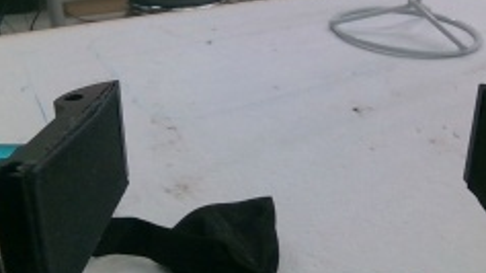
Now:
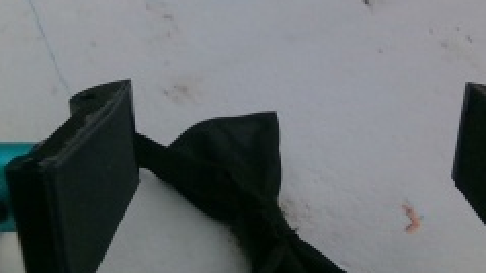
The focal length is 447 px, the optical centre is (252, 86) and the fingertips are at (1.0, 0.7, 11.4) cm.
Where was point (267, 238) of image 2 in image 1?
out of view
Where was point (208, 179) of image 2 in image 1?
[206, 260]
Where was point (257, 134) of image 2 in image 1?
[254, 216]
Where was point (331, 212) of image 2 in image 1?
out of view
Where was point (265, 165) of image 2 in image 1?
[262, 241]
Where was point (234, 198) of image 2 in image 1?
out of view
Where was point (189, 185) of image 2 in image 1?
[187, 266]
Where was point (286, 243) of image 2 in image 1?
out of view
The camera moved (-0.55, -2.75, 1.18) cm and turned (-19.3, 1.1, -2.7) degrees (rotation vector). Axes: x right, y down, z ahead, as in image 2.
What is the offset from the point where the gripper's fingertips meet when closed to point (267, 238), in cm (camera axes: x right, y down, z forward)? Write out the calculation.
Same point in image 1: out of view, so can't triangulate
Depth ≈ 14.5 cm
Right of the camera = (x − centre x) × depth ÷ focal length = (267 − 252) × 14.5 ÷ 447 = 0.5 cm
Down from the camera = (y − centre y) × depth ÷ focal length = (238 − 86) × 14.5 ÷ 447 = 4.9 cm
From the fingertips = (right, down, depth) − fingertips = (0.5, 4.9, 14.5) − (1.0, 0.7, 11.4) = (-0.5, 4.2, 3.1) cm
Between the fingers? no
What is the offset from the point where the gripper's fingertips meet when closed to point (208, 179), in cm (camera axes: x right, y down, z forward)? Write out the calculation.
Same point in image 1: (206, 260)
Lens distortion: small
Corrected for the turn = (206, 260) rotated by (19.3, -1.1, 2.7) degrees = (196, 99)
Disparity in y = 99 − 179 = -80 px
Pixels from centre = 99 − 86 = 13 px
Depth = (focal length × move down − pixels from centre × move ahead) ÷ disparity = (447 × (-2.75) − 13 × 1.18) ÷ (-80) = (-1229.25 − 15.34) ÷ (-80) = -1244.59 ÷ (-80) = 15.6 cm
Right of the camera = (x − centre x) × depth ÷ focal length = (208 − 252) × 15.6 ÷ 447 = -1.5 cm
Down from the camera = (y − centre y) × depth ÷ focal length = (179 − 86) × 15.6 ÷ 447 = 3.2 cm
From the fingertips = (right, down, depth) − fingertips = (-1.5, 3.2, 15.6) − (1.0, 0.7, 11.4) = (-2.5, 2.5, 4.2) cm
Between the fingers? no
